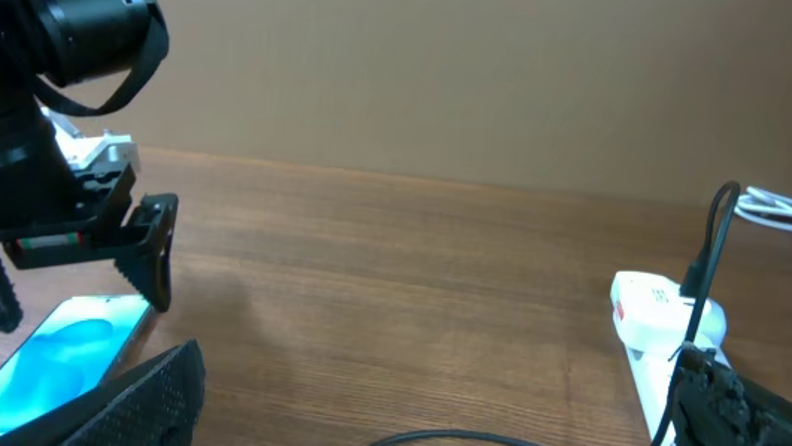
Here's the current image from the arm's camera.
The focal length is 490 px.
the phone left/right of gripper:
Left.
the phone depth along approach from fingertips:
6.9 in.
